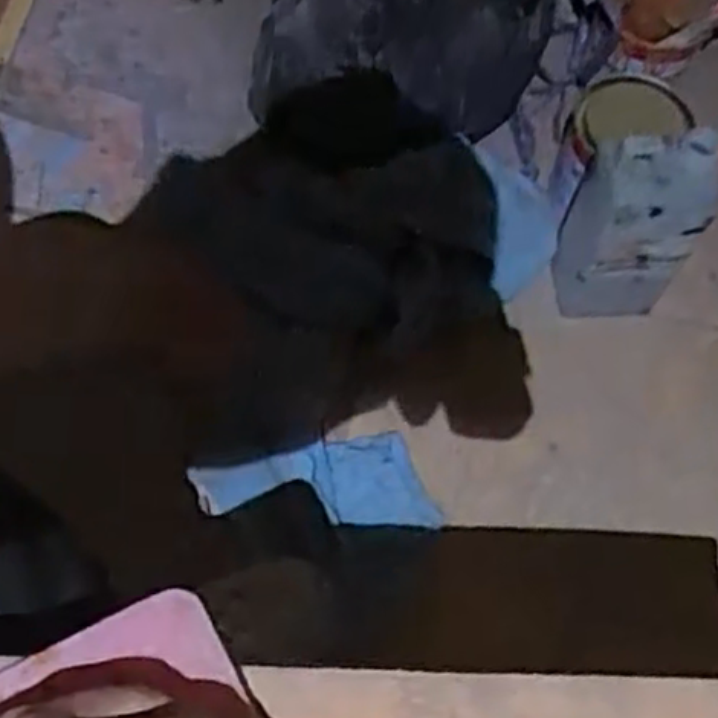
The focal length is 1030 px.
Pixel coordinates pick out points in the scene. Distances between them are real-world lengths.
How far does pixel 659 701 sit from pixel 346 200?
2.034 ft

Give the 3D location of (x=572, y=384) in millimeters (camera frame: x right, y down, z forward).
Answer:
(187, 22, 909)

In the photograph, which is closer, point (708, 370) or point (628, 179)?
point (628, 179)

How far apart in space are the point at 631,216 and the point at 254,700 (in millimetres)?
539

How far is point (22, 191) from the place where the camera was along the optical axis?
3.189 ft

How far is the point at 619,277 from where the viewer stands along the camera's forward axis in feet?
2.89

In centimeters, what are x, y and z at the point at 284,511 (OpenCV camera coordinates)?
(-6.2, 12.6, 85.5)

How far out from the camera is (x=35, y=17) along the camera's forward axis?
1036 millimetres

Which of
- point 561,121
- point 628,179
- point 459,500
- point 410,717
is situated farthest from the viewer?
point 561,121

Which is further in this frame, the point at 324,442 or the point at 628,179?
the point at 324,442

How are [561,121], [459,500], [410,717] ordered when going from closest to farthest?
[410,717] → [459,500] → [561,121]

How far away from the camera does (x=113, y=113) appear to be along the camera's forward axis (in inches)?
40.54

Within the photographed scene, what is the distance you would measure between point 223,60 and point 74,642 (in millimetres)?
798

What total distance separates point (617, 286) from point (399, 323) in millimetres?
190

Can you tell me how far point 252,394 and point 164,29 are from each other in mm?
429

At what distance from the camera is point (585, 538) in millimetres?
867

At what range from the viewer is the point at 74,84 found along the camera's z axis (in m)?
1.04

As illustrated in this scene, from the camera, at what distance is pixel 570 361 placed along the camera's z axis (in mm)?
927

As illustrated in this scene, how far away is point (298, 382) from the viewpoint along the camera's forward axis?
90.3cm

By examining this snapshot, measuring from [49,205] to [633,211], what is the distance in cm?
55.1

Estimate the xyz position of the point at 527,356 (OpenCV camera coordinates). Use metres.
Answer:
(0.153, -0.002, 0.939)

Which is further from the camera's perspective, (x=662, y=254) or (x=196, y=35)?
(x=196, y=35)

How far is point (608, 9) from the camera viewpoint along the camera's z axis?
1.04 meters
